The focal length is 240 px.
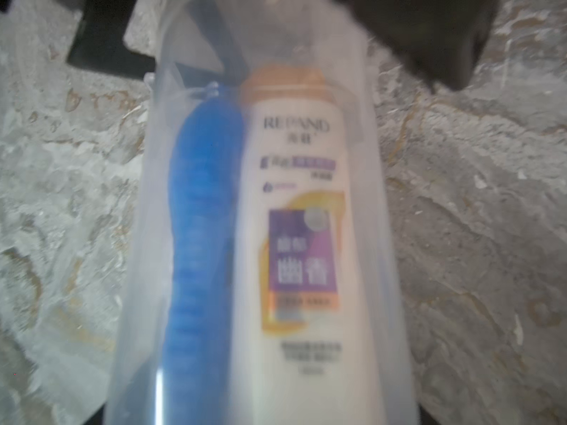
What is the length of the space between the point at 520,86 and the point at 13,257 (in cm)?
32.7

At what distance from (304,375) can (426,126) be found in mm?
134

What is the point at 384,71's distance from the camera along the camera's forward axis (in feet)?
0.47

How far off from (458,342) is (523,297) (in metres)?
0.04

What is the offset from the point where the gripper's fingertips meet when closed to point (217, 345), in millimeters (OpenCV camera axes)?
(-9, -17, -35)

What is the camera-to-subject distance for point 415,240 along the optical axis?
0.13 metres

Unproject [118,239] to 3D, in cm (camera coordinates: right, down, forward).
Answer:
(-10.7, 1.7, 14.4)

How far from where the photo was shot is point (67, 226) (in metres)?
0.15

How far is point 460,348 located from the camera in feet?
0.42

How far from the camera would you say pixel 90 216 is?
0.15m

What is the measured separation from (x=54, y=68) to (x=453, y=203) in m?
0.28

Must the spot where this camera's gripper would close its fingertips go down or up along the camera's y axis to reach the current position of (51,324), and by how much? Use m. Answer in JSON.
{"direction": "down", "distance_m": 0.018}

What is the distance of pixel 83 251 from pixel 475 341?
0.752 feet

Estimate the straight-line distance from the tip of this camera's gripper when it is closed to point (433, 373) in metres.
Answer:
0.09

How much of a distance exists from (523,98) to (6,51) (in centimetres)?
35.4

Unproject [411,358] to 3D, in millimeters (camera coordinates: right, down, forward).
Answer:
(64, 69, 127)

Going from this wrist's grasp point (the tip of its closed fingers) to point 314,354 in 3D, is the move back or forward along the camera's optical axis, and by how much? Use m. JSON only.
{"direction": "back", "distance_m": 0.039}

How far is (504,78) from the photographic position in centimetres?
14.0

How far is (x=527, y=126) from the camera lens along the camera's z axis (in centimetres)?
13.7

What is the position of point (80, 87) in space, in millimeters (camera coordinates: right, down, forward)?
(-148, -85, 158)

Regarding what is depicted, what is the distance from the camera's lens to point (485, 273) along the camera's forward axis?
130mm

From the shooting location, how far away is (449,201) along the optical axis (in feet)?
0.44

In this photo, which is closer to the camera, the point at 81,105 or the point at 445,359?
the point at 445,359

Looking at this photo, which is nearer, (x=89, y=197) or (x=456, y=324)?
(x=456, y=324)
